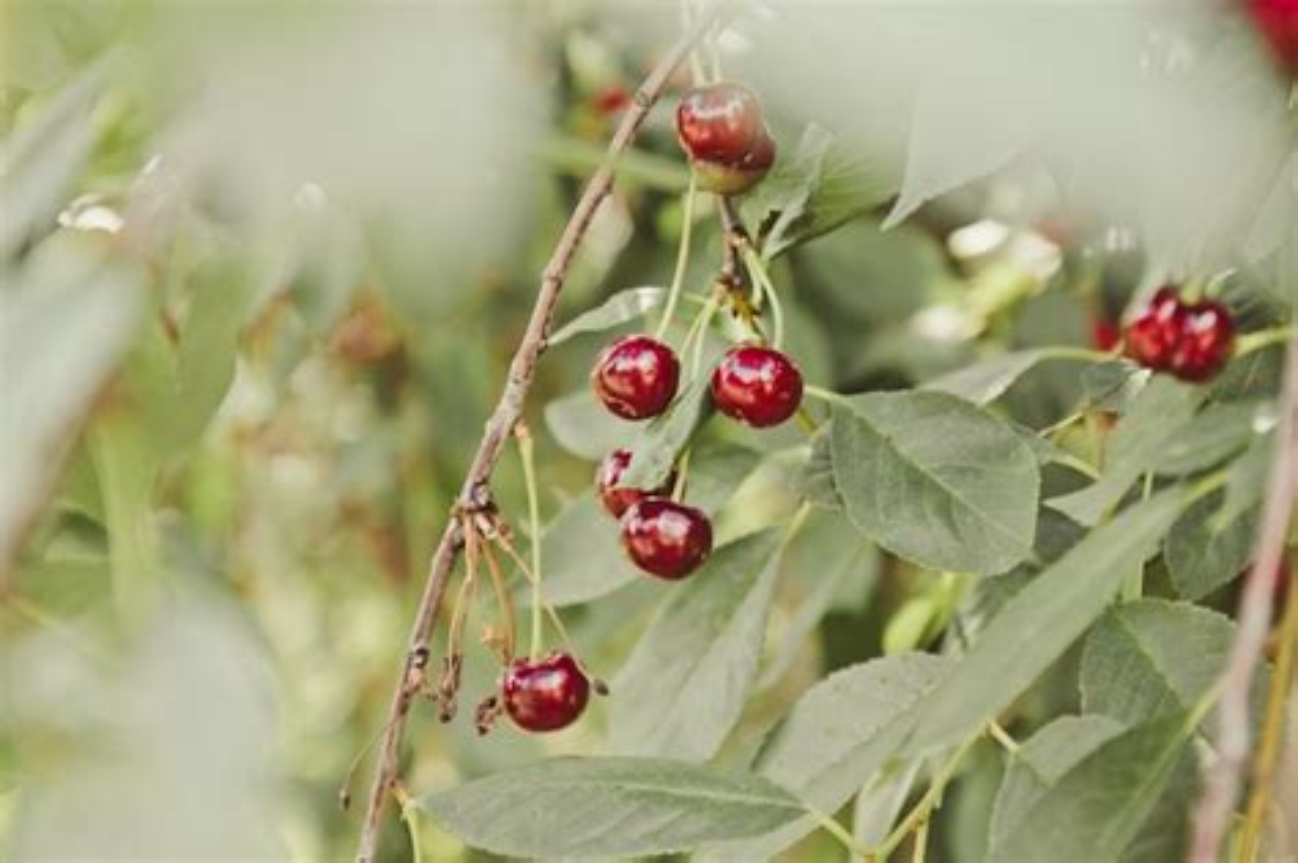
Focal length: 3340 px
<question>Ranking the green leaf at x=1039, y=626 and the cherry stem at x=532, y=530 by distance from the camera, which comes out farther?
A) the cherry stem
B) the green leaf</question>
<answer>A) the cherry stem</answer>
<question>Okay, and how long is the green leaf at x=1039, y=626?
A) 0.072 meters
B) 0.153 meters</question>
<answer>A) 0.072 meters</answer>
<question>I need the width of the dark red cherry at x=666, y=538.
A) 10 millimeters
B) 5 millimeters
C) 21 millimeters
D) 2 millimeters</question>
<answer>C) 21 millimeters</answer>
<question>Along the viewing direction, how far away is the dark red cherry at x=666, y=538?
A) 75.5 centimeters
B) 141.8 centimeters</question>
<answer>A) 75.5 centimeters</answer>
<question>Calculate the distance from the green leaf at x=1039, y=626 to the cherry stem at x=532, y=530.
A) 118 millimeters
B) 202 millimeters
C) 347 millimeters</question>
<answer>B) 202 millimeters</answer>
